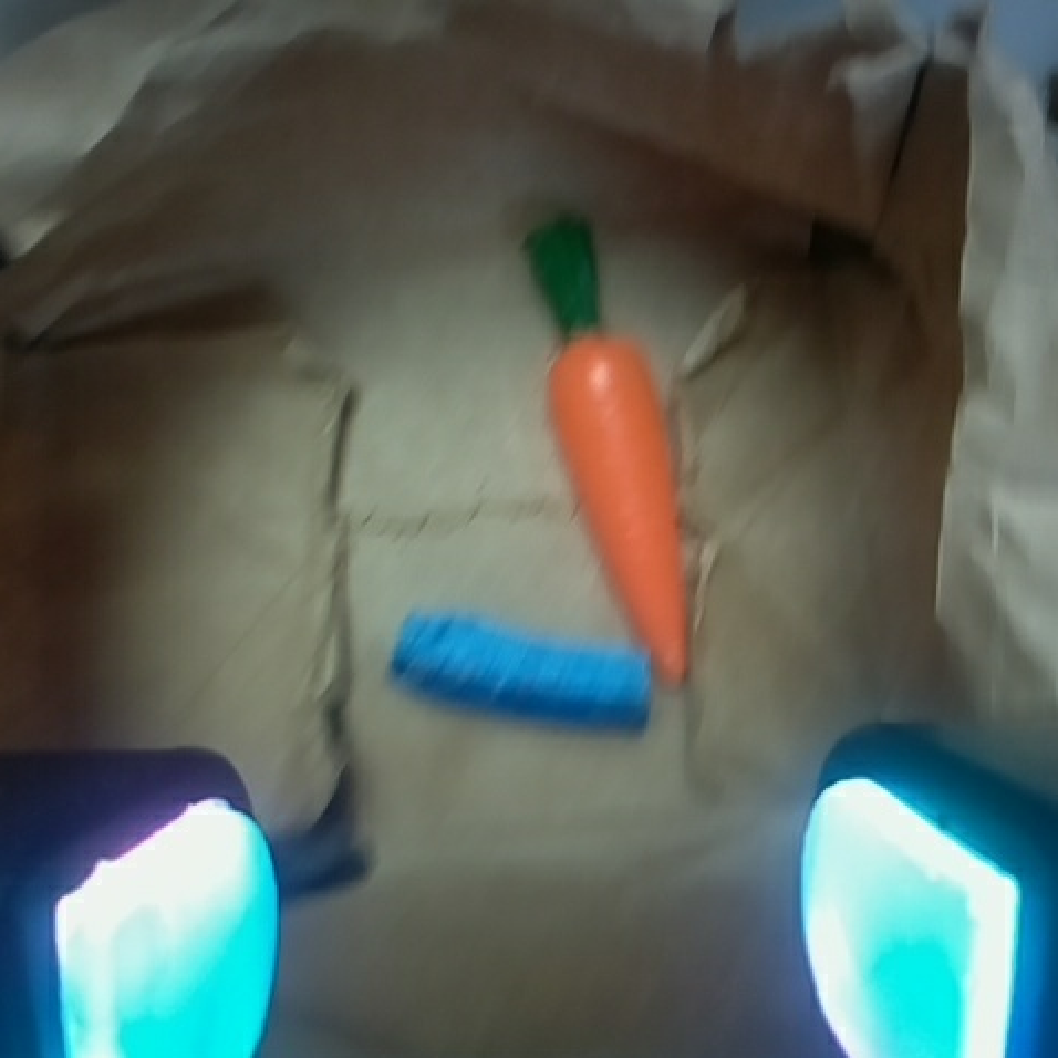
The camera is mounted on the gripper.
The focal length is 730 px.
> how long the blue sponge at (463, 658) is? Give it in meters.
Around 0.066 m.
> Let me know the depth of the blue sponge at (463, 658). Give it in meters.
Around 0.188 m.
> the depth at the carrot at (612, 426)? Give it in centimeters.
Around 19.2 cm.
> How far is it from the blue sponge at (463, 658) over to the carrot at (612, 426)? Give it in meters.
Around 0.072 m.
